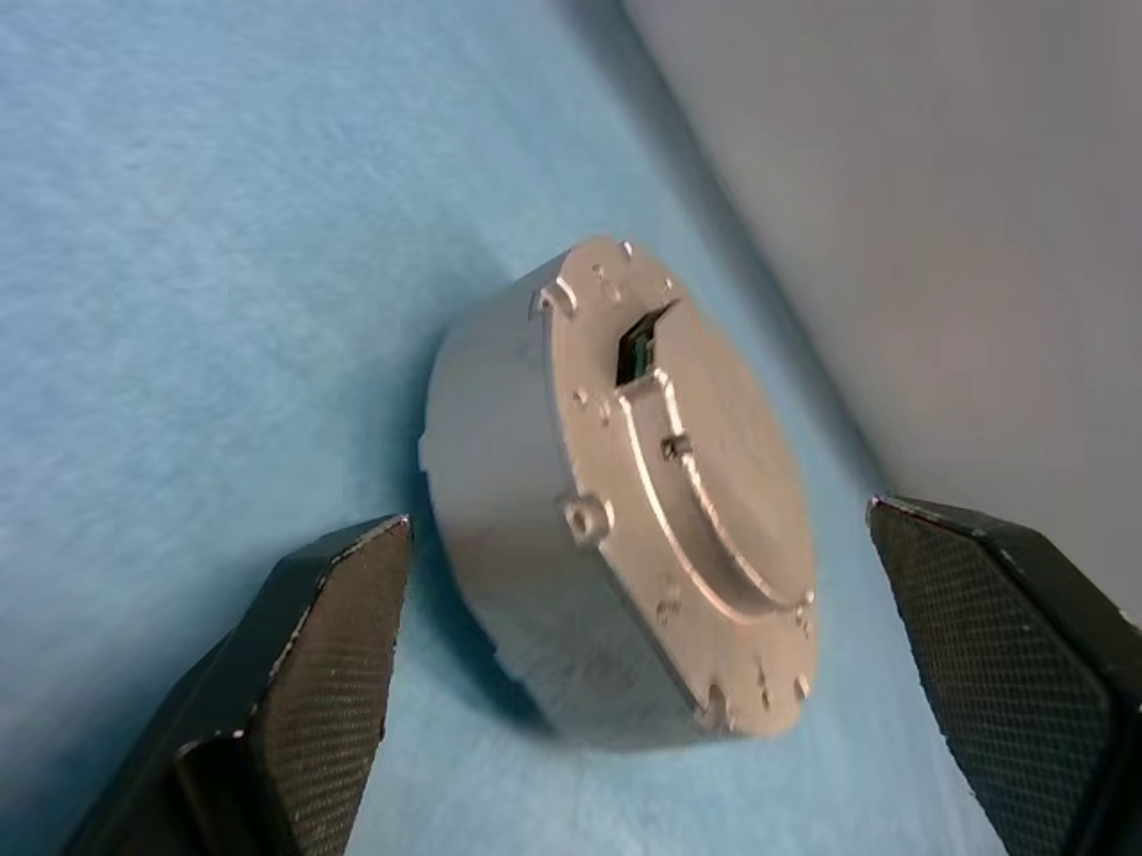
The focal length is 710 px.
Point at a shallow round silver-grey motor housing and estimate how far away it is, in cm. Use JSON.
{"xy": [620, 512], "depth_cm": 10.1}
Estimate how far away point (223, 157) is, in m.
0.116
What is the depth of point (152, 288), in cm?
9.8
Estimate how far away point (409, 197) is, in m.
0.152
